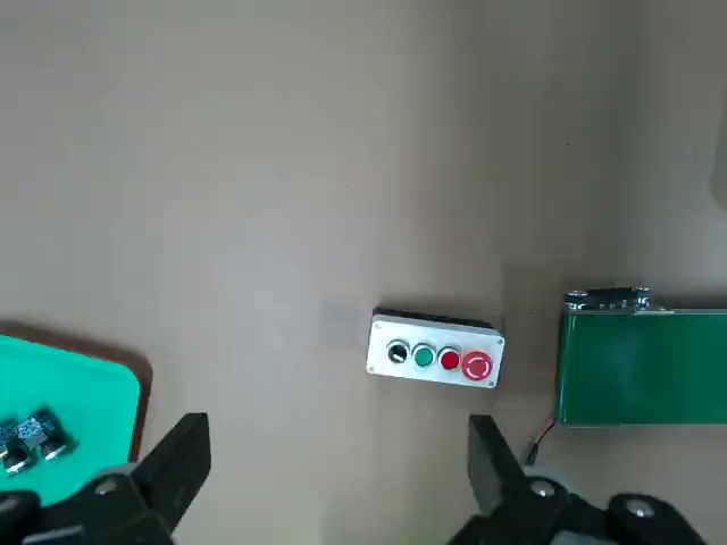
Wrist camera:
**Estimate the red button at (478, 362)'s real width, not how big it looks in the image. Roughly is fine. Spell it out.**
four centimetres

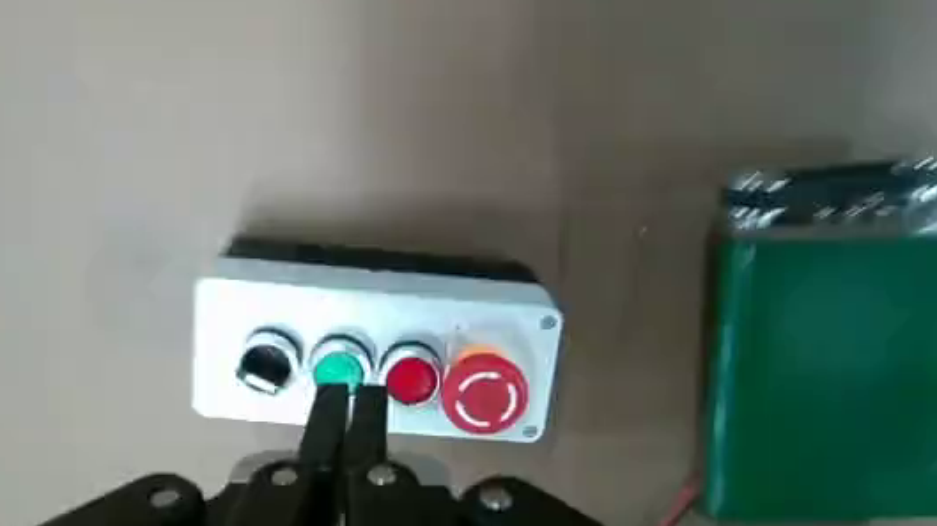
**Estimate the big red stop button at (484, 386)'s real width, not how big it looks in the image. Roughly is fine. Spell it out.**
four centimetres

